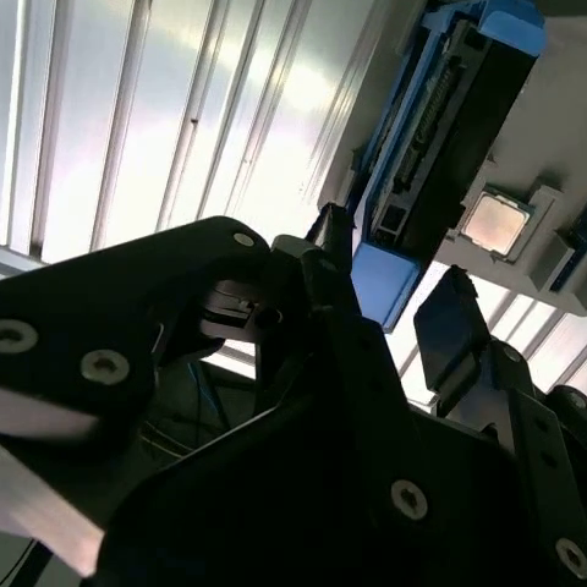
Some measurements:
Is the square silver processor chip seen at (497,223)'s width bigger than 3 inches? Write 1 for yes and 0 for no. 0
Looking at this photo, what's the depth of the square silver processor chip seen at (497,223)? (Unit: inches) A rough figure will do. Leave out the unit. 12
